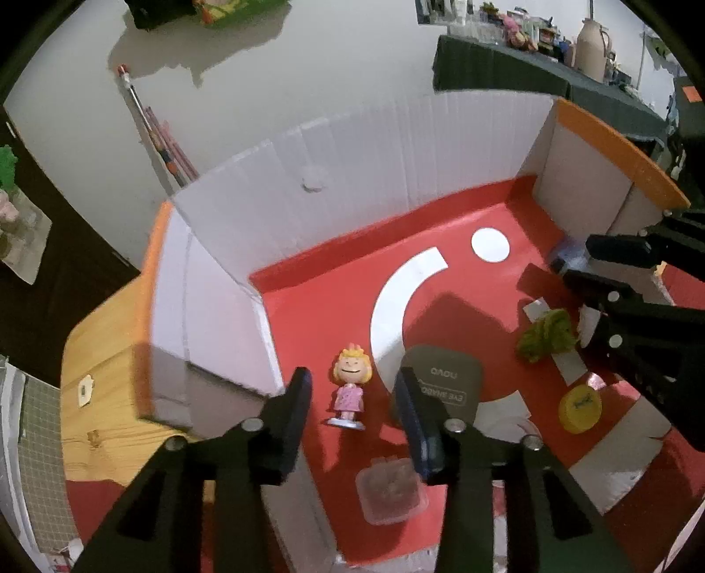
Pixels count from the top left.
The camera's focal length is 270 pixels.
| measured depth of the surface at (x=333, y=483) (m) | 0.137 |
| camera-nearest of the surface at (x=374, y=78) and the surface at (x=266, y=277) | surface at (x=266, y=277) |
| the surface at (x=476, y=400) depth estimate (m) | 0.130 |
| the surface at (x=369, y=429) depth value (m) | 0.149 |
| excess range of the surface at (x=469, y=228) relative to the surface at (x=204, y=207) (m) | 0.070 |
| range the surface at (x=369, y=429) to the surface at (x=333, y=483) (m) | 0.041 |
| direct distance the surface at (x=204, y=207)–the surface at (x=266, y=277) (m) | 0.071 |
